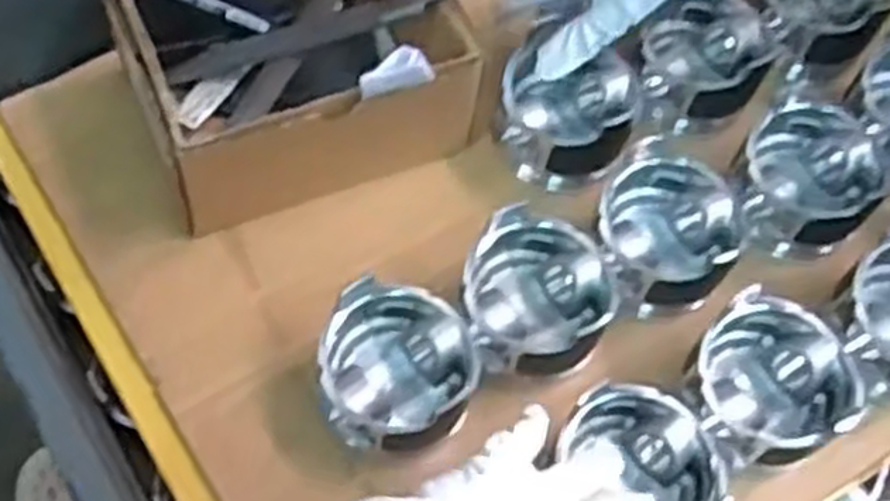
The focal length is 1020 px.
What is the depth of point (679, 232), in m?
0.592
